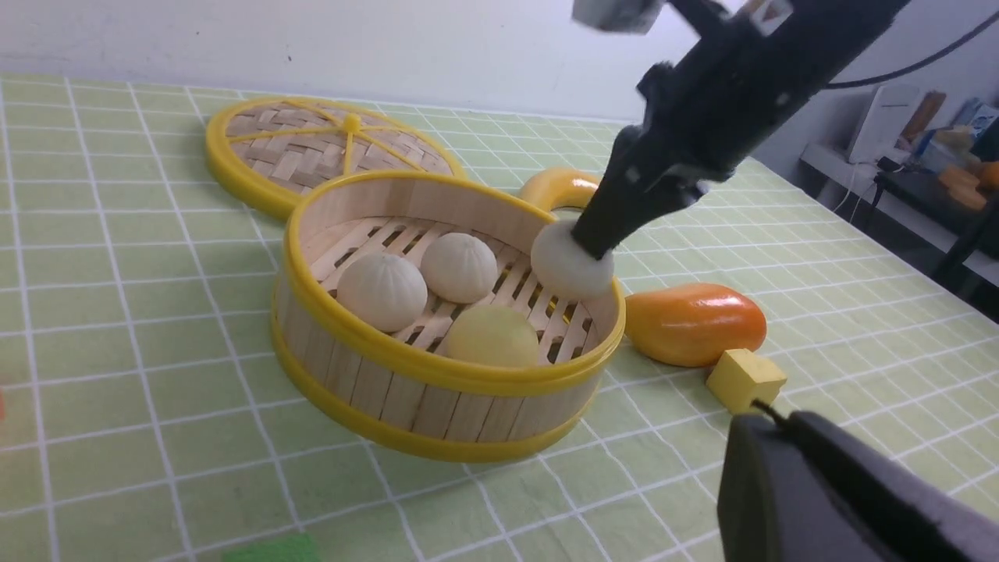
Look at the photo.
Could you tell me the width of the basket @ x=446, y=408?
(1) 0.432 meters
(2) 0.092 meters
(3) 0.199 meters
3
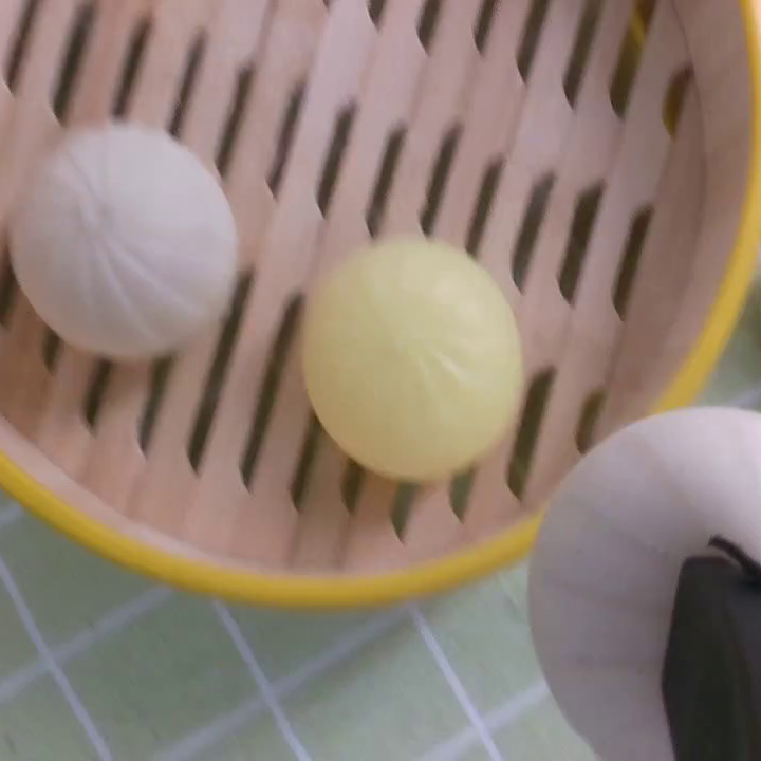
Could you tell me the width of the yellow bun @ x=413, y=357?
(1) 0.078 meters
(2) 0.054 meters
2
